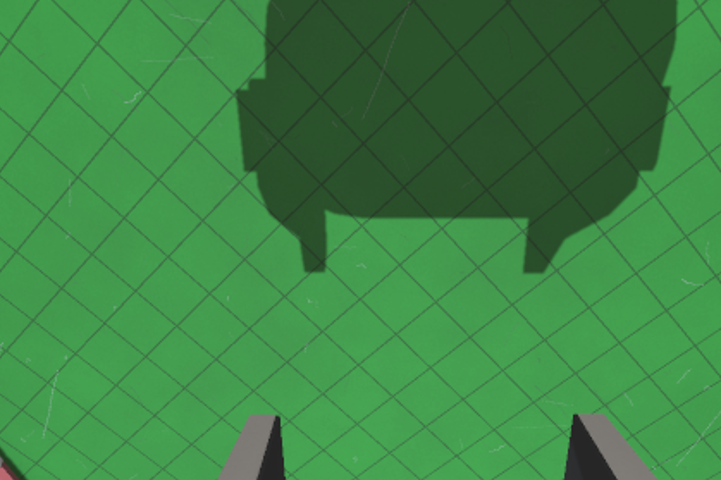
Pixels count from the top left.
Give the straight-line distance between the spot at (x=331, y=28) and the tool tip.
A: 7.6in B: 4.6in
Answer: B
What's the lateral misalignment of the spot at (x=522, y=229) relative to the jaws?
A: left 1.4in B: right 1.4in
Answer: B
Based on the hand-eye camera, up or down to aim at the spot at (x=522, y=229)?
A: up B: down
Answer: A
How far should I advance the hand so its fingertips are level with the spot at (x=522, y=229)?
A: 2.8in B: 5.8in C: 11.7in
Answer: A
